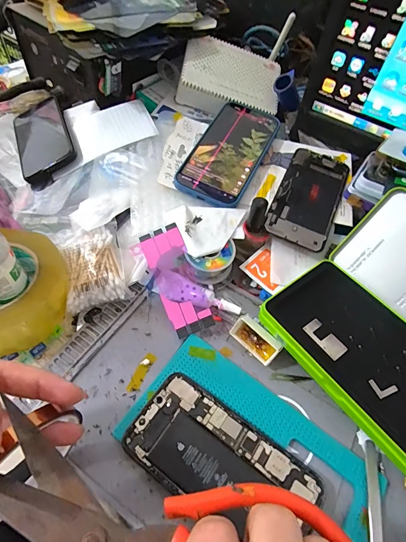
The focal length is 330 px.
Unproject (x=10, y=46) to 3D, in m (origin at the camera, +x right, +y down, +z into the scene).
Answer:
(-0.685, -0.796, 1.166)

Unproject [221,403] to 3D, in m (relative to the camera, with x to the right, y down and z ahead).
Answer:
(0.016, 0.113, 0.281)

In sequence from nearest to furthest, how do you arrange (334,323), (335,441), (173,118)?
1. (335,441)
2. (334,323)
3. (173,118)

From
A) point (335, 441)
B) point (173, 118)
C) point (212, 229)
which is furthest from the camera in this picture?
point (173, 118)

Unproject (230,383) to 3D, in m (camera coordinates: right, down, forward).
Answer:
(0.025, 0.102, 0.298)

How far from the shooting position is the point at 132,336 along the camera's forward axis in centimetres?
32.1

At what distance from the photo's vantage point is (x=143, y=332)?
32.4 centimetres

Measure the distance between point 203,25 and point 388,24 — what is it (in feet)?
0.74

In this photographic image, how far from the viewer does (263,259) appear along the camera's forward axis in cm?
36.5

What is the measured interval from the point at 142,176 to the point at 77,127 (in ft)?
0.44

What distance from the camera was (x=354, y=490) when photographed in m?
0.26

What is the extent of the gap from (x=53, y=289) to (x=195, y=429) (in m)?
0.18

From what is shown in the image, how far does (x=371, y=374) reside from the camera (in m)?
0.29

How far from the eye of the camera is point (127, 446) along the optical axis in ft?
0.84

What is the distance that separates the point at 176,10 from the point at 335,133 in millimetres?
266

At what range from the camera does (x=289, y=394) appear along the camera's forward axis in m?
0.30

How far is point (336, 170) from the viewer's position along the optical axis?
0.41m

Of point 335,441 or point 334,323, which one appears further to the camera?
point 334,323

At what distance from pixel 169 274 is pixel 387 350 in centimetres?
22.4

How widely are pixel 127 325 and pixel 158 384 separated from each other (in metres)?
0.07

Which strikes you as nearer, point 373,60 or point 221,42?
point 373,60

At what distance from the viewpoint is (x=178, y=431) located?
0.868 feet

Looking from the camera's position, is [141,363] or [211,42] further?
[211,42]
